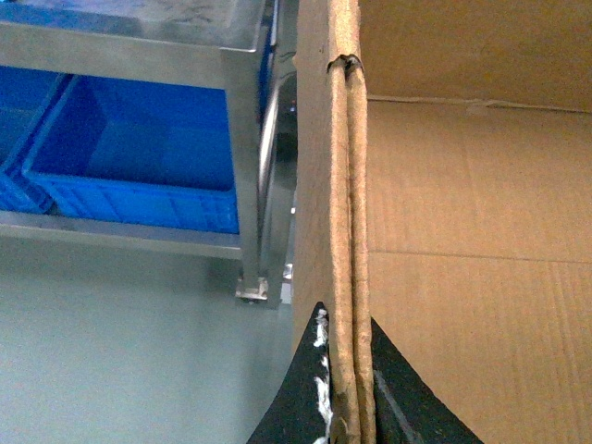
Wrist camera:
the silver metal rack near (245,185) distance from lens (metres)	0.61
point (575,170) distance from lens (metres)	0.31
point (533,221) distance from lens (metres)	0.30
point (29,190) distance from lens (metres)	0.76
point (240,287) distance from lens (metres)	1.04
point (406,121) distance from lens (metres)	0.32
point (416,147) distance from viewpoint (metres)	0.31
